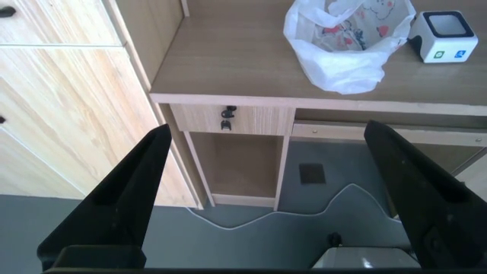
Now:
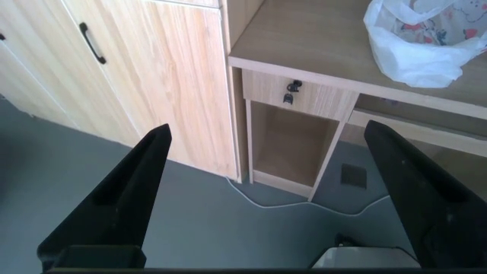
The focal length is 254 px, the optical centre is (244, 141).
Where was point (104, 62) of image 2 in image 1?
[3, 120]
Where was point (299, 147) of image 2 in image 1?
[254, 158]
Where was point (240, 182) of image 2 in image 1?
[201, 208]
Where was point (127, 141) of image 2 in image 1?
[64, 194]
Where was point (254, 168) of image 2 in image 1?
[212, 192]
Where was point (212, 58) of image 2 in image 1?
[132, 98]
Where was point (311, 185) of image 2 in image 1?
[273, 196]
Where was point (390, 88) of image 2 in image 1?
[324, 99]
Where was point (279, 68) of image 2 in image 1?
[208, 97]
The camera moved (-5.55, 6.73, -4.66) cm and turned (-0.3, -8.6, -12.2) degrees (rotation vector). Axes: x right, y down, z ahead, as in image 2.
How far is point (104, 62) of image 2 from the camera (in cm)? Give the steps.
Same point in image 1: (3, 120)
Lens distortion: small
Corrected for the turn = (3, 120) rotated by (0.3, 8.6, 12.2) degrees = (75, 80)
Disparity in x = 75 − 104 = -29 px
Pixels from centre = 75 − 244 = -169 px
Depth = (focal length × move right − pixels from centre × move ahead) ÷ disparity = (254 × (-5.55) − (-169) × (-4.66)) ÷ (-29) = (-1409.7 − 787.54) ÷ (-29) = -2197.24 ÷ (-29) = 75.8 cm
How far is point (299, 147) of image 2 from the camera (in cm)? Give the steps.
Same point in image 1: (254, 158)
Lens distortion: small
Corrected for the turn = (254, 158) rotated by (0.3, 8.6, 12.2) degrees = (289, 163)
Disparity in y = 163 − 147 = 16 px
Pixels from centre = 163 − 141 = 22 px
Depth = (focal length × move down − pixels from centre × move ahead) ÷ disparity = (254 × 6.73 − 22 × (-4.66)) ÷ 16 = (1709.42 − (-102.52)) ÷ 16 = 1811.94 ÷ 16 = 113.2 cm
